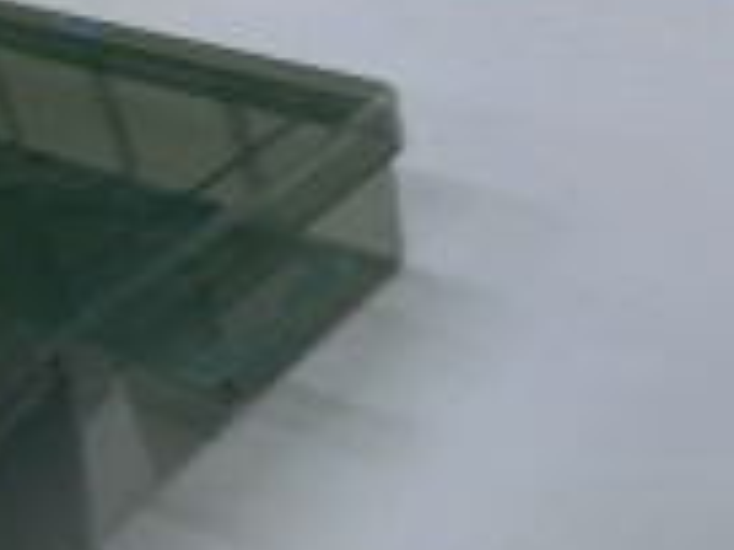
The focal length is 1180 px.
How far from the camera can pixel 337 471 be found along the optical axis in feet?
0.78

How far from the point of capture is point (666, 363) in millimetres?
246

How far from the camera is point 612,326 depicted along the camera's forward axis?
0.26 m

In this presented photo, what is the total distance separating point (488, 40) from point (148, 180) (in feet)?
0.41

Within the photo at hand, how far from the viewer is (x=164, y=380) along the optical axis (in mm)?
232

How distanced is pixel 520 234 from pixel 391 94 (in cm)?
5.4

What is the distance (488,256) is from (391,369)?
0.05 meters

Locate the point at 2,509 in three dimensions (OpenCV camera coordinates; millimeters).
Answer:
(-24, 16, 82)

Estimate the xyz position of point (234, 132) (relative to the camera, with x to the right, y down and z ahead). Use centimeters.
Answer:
(-3.1, -3.6, 30.4)

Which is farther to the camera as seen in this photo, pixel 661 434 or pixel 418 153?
pixel 418 153

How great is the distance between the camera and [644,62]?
362 millimetres

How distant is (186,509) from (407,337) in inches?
2.50

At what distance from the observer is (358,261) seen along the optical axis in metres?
0.27

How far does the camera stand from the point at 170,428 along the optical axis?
0.782 ft

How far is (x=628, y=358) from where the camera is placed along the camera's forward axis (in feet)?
0.82

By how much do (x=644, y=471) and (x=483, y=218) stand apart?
0.10 m

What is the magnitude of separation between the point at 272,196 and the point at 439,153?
102 millimetres

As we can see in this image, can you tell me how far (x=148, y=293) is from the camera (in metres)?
0.23

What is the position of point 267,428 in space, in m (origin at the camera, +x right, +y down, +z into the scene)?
(-0.020, 0.032, 0.251)
